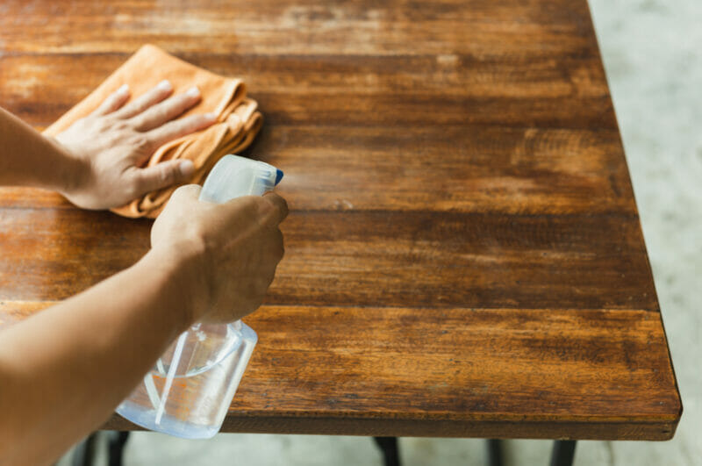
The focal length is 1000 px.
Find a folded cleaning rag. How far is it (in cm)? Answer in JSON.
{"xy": [186, 146], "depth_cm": 102.5}
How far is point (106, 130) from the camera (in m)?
1.031
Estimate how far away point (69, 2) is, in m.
1.208
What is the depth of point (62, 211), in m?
1.025
